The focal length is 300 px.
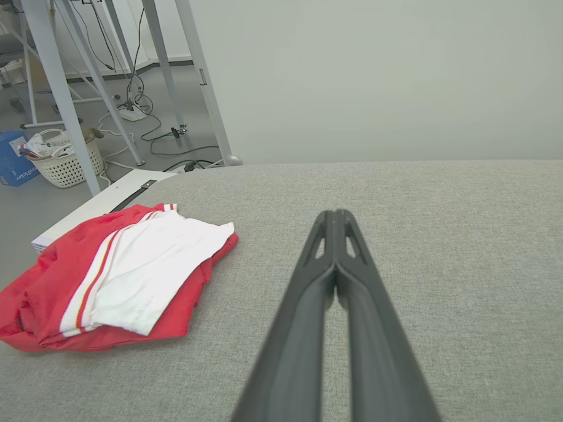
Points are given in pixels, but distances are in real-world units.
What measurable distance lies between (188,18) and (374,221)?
0.549 metres

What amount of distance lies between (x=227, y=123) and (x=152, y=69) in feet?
8.991

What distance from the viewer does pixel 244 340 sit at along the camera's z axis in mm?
248

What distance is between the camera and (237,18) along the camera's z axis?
564 millimetres

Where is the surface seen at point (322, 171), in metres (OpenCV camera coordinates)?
(0.062, -0.059, 0.440)

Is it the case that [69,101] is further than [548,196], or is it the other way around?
[69,101]

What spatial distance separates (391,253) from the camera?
0.282 metres

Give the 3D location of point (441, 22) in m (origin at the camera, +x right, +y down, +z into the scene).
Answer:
(0.276, -0.329, 0.469)

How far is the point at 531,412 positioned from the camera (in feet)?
0.551

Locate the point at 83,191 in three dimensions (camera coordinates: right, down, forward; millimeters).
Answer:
(-770, -79, 1267)

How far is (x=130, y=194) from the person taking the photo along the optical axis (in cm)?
84.1

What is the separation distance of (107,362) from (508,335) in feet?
1.034

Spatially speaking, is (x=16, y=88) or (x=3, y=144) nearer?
(x=3, y=144)

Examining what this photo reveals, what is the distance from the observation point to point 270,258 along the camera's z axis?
0.308 metres

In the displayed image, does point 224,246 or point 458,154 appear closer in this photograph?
point 224,246

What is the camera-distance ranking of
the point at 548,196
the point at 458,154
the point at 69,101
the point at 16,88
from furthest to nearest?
1. the point at 16,88
2. the point at 69,101
3. the point at 458,154
4. the point at 548,196

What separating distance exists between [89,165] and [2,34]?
176.8 centimetres

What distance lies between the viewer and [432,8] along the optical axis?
0.461 meters

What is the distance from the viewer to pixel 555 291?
21.8 centimetres

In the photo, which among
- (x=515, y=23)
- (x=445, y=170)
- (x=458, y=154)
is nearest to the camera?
(x=445, y=170)

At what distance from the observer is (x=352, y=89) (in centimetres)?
58.7

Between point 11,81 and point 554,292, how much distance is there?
9.548ft

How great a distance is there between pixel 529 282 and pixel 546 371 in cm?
7.5
